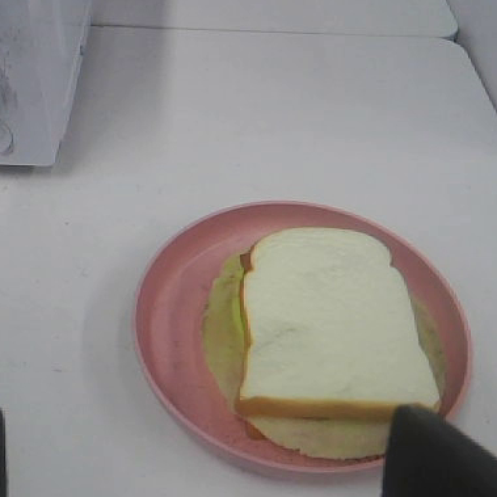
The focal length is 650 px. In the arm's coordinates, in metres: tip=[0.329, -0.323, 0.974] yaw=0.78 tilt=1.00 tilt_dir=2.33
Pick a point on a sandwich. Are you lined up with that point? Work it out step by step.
Sandwich: at (336, 324)
Spot straight below the gripper: below the image
Gap right in the image ≈ 0.092 m
Gap up in the image ≈ 0.157 m
Image right, in the arm's axes = (cos(yaw), sin(yaw)) = (cos(0.78), sin(0.78)) = (0.711, 0.703)
Image up, in the arm's axes = (-sin(yaw), cos(yaw)) = (-0.703, 0.711)
Move = gap right · image right + gap up · image up = 0.092 · (0.711, 0.703) + 0.157 · (-0.703, 0.711) = (-0.045, 0.176) m
New position = tip + move = (0.329, -0.323) + (-0.045, 0.176) = (0.284, -0.147) m
Distance to move = √((-0.045)² + 0.176²) = 0.182 m
Lined up (within 0.02 m)? 0.182 ≥ 0.02, so no
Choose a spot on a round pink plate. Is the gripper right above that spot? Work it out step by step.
Round pink plate: at (173, 324)
Spot straight below the gripper: below the image
Gap right in the image ≈ -0.002 m
Gap up in the image ≈ 0.186 m
Image right, in the arm's axes = (cos(yaw), sin(yaw)) = (cos(0.78), sin(0.78)) = (0.711, 0.703)
Image up, in the arm's axes = (-sin(yaw), cos(yaw)) = (-0.703, 0.711)
Move = gap right · image right + gap up · image up = -0.002 · (0.711, 0.703) + 0.186 · (-0.703, 0.711) = (-0.132, 0.131) m
New position = tip + move = (0.329, -0.323) + (-0.132, 0.131) = (0.197, -0.192) m
Distance to move = √((-0.132)² + 0.131²) = 0.186 m
Lined up (within 0.02 m)? 0.186 ≥ 0.02, so no
